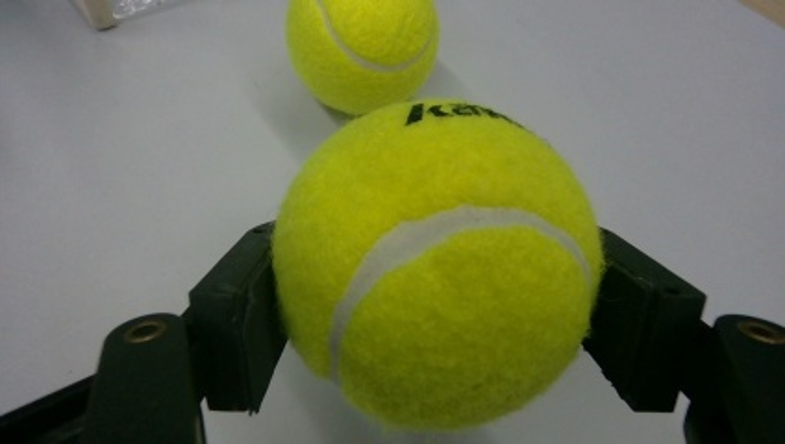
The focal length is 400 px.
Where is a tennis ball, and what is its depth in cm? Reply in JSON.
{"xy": [437, 252], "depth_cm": 5.8}
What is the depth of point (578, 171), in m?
0.196
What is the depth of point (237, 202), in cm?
17.4
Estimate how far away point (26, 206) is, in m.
0.165
